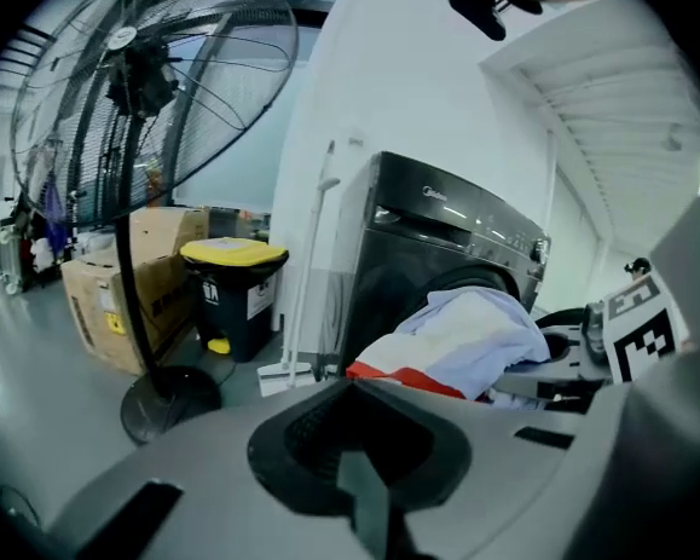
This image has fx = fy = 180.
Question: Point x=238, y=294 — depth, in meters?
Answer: Around 0.67 meters

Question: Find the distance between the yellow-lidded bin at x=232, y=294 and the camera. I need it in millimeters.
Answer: Around 663 millimeters

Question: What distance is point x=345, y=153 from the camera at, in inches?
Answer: Around 34 inches

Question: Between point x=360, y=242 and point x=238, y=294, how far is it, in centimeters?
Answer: Around 61 centimeters

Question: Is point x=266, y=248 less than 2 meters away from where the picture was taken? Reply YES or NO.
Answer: YES

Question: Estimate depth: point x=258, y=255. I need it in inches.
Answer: Around 28 inches

